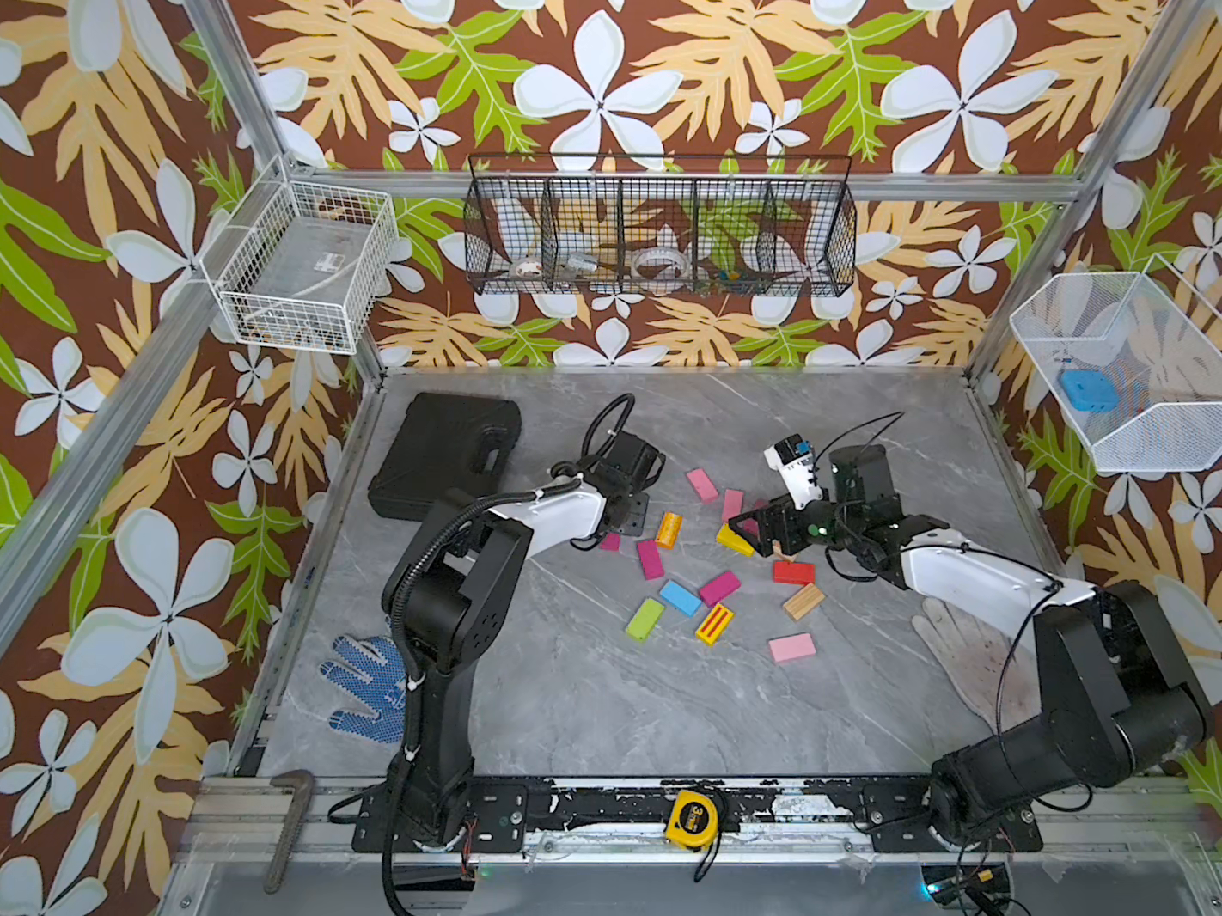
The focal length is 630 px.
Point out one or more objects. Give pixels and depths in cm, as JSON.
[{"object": "blue block", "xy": [685, 601], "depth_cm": 92.2}, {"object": "magenta block", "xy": [649, 554], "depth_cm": 98.2}, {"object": "green block", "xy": [639, 626], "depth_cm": 90.2}, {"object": "magenta block", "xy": [721, 587], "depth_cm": 94.9}, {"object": "yellow red striped block", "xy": [716, 623], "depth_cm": 90.0}, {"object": "black plastic case", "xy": [433, 429], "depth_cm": 106.2}]
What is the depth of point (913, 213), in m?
1.00
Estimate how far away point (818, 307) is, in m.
1.16
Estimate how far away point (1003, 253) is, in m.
1.06
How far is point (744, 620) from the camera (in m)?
0.92
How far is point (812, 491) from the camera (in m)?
0.82
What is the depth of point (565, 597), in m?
0.94
